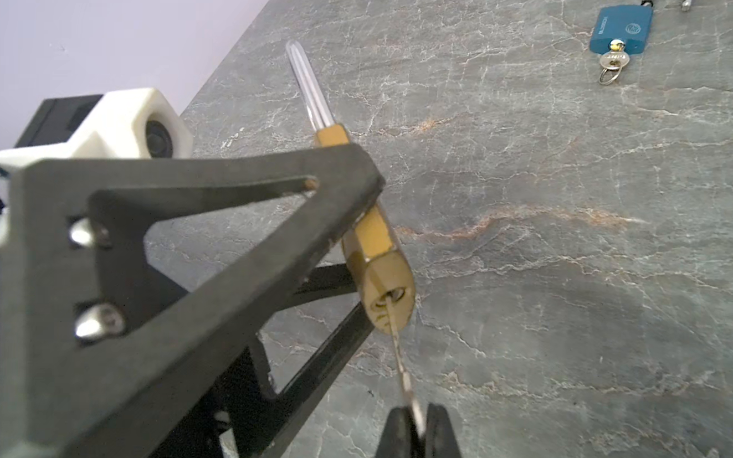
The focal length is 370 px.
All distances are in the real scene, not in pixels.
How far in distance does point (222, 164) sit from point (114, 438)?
57mm

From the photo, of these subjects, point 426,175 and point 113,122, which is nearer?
point 113,122

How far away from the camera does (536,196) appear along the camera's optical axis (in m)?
0.245

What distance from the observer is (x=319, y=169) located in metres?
0.098

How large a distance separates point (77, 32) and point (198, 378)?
0.621 metres

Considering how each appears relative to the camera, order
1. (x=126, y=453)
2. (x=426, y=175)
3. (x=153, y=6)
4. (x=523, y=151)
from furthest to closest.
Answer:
(x=153, y=6)
(x=426, y=175)
(x=523, y=151)
(x=126, y=453)

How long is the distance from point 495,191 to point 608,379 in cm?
13.2

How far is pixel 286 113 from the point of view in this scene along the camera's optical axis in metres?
0.447

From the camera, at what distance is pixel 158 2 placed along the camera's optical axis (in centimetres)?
58.0

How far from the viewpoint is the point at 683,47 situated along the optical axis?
23.5 centimetres

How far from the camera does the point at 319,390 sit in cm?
13.4

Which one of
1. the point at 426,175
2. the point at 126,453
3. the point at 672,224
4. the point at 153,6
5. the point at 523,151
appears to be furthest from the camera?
the point at 153,6

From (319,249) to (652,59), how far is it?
0.294m

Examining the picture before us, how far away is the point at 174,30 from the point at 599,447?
0.703 m

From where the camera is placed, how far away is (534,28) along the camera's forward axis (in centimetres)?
31.4

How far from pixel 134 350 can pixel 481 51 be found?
348 millimetres

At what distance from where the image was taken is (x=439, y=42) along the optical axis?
0.369 metres

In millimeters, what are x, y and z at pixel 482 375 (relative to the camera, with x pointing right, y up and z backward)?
(69, -81, -215)

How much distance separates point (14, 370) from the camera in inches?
2.77

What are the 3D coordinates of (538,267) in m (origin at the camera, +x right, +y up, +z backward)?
(0.109, -0.023, -0.224)

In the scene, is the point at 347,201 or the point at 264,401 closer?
the point at 347,201

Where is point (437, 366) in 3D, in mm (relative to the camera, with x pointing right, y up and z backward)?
(46, -80, -230)

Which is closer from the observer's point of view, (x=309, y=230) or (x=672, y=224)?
(x=309, y=230)
